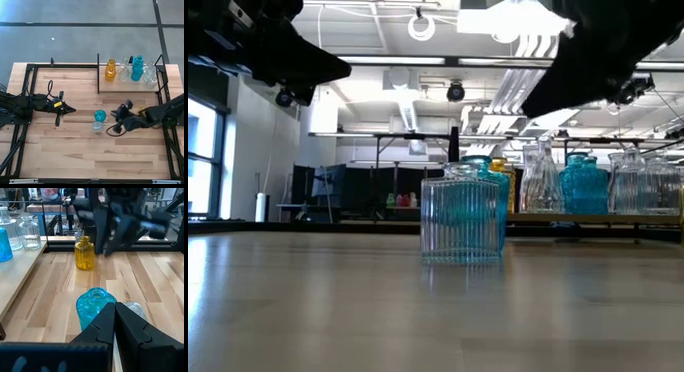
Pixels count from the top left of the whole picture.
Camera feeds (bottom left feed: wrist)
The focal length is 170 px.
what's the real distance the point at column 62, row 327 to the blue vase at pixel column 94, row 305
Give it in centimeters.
11.2

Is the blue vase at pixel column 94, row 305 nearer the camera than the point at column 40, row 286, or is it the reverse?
blue vase at pixel column 94, row 305

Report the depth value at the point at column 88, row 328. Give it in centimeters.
6.9

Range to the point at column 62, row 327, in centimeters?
33.7

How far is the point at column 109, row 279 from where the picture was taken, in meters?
0.486

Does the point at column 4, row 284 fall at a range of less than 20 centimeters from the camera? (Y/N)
N

